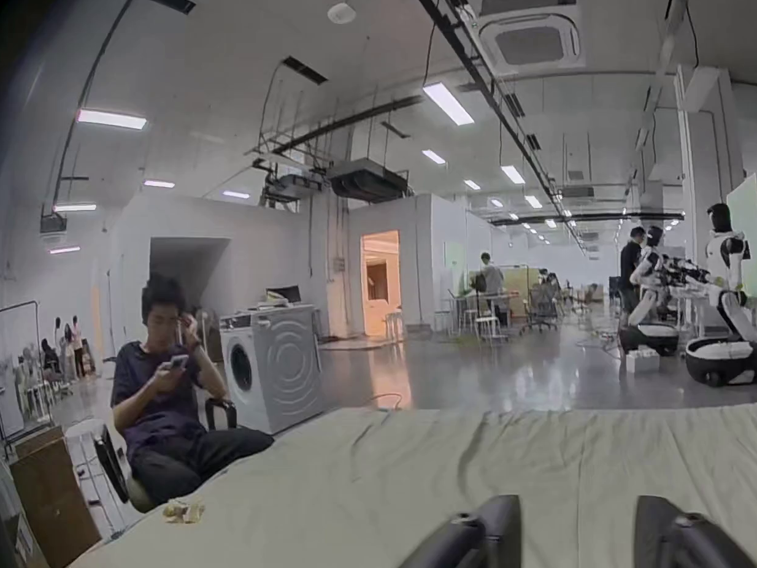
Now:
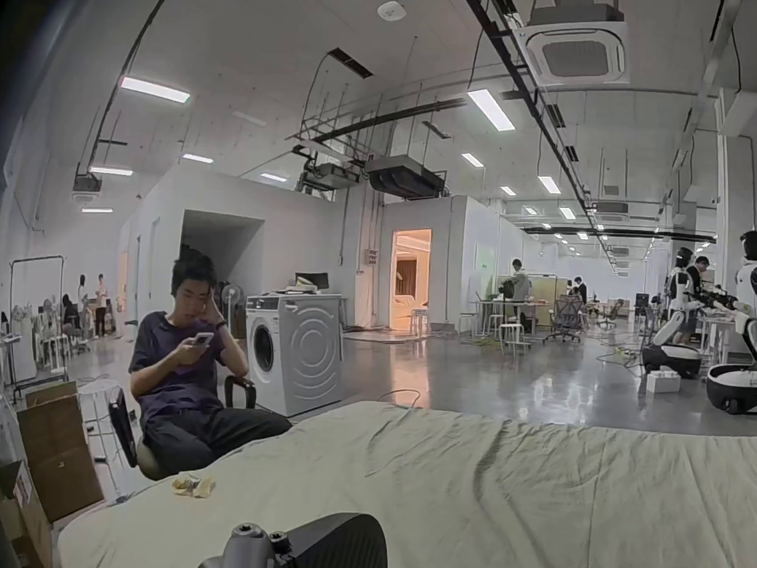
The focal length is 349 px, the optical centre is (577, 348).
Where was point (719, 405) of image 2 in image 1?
[700, 379]
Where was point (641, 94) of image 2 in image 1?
[599, 77]
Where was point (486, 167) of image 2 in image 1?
[447, 162]
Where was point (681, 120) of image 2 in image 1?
[640, 99]
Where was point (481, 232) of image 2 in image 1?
[449, 229]
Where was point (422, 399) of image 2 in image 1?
[405, 401]
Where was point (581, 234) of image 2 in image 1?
[549, 221]
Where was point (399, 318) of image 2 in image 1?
[374, 323]
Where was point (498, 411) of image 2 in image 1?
[480, 405]
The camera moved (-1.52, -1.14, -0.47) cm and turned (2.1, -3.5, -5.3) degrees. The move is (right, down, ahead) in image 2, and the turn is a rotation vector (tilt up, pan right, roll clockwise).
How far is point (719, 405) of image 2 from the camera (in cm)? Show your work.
In image 1: (700, 379)
Lens distortion: too large to triangulate
Depth by eye ≈ 280.2 cm
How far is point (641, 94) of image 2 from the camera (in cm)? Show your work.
In image 1: (599, 77)
Lens distortion: too large to triangulate
Depth by eye ≈ 541.2 cm
